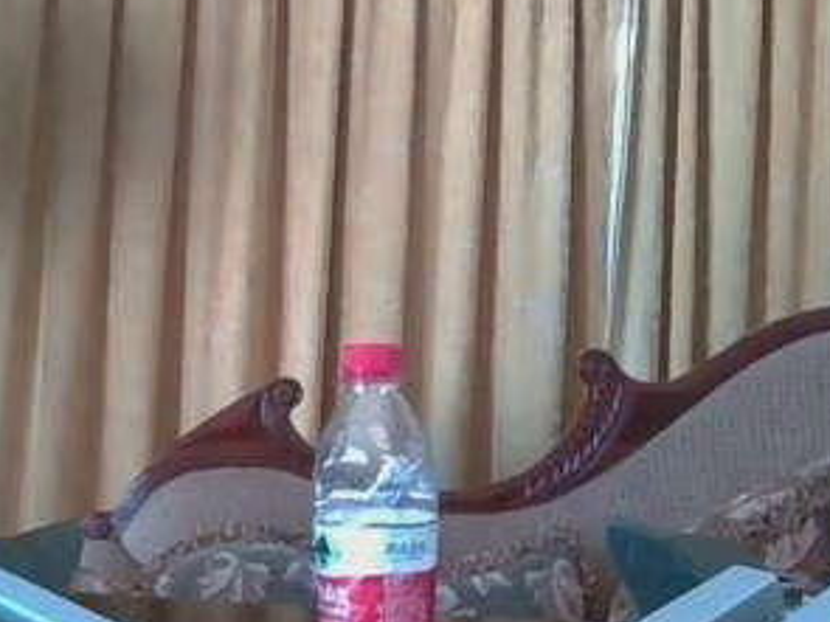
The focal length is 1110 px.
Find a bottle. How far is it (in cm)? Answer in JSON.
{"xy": [375, 499], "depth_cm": 55.9}
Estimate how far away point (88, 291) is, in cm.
258.0
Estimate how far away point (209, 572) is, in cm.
169.9
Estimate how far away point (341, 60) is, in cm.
256.4
